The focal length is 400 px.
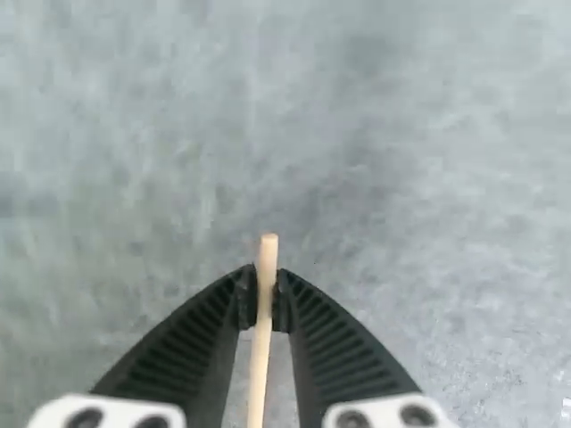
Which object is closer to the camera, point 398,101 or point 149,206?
point 149,206

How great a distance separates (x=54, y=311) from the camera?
0.160 metres

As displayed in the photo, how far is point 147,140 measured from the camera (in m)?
0.164

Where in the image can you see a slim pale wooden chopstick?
[264,254]

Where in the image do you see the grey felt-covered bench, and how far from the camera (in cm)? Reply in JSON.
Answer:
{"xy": [401, 133], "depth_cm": 20.8}

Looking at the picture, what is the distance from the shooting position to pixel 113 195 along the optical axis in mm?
162

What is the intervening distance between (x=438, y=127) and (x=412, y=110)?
1.9 centimetres

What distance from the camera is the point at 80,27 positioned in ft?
0.490

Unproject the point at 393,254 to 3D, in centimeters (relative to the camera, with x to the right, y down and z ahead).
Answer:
(5.4, 2.2, 21.8)

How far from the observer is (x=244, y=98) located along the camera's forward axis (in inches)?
6.90

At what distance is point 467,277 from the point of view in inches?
9.50

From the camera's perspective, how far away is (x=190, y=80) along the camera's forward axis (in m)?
0.166

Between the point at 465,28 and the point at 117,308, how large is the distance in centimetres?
21.8

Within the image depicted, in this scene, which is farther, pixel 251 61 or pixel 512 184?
pixel 512 184

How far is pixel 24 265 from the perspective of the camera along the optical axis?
0.154 metres

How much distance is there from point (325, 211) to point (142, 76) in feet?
0.329

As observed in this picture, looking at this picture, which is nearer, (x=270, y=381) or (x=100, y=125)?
(x=100, y=125)

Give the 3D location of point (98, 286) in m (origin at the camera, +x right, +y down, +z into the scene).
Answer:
(-0.080, 0.030, 0.165)

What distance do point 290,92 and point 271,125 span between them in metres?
0.017
